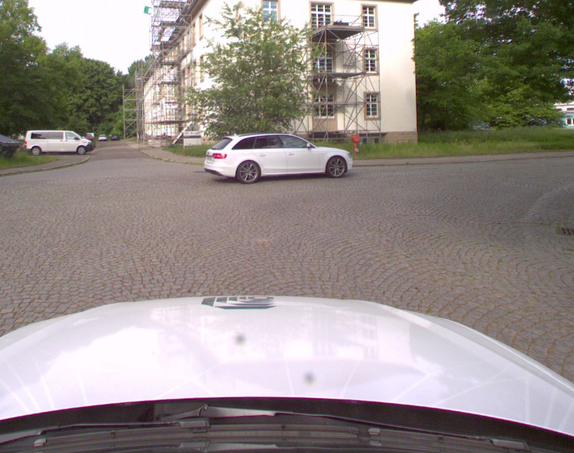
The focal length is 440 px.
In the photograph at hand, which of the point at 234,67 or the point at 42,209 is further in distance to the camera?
the point at 234,67

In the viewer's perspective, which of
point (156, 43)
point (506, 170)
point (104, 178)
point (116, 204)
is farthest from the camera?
point (156, 43)

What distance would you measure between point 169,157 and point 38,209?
1784 centimetres

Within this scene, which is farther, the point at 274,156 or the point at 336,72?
the point at 336,72

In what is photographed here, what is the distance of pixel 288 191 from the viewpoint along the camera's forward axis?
35.6 ft

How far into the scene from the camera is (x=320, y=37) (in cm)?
3187

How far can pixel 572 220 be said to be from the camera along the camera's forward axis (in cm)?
824

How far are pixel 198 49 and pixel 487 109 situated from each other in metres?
34.0

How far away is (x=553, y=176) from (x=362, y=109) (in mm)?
22166

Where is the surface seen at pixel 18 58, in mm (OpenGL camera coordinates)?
(-29687, 17761, -43043)

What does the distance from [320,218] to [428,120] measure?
53.3 metres

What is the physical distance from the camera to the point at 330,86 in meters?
33.2

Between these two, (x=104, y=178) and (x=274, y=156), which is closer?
(x=274, y=156)

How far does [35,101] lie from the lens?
46802mm

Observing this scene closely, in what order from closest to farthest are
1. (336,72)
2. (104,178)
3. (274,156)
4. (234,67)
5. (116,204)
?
(116,204) < (274,156) < (104,178) < (234,67) < (336,72)

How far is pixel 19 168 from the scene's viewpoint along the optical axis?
19.6m

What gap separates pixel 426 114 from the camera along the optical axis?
159 feet

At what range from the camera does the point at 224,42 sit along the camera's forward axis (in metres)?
29.5

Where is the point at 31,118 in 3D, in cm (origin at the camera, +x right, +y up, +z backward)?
(-2723, 1102, -4296)

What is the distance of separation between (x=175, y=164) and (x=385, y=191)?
12343mm

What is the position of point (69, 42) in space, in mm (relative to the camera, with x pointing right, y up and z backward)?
(-30570, 24875, -55158)

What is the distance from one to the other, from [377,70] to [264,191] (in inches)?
1070

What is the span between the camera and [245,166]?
40.5ft
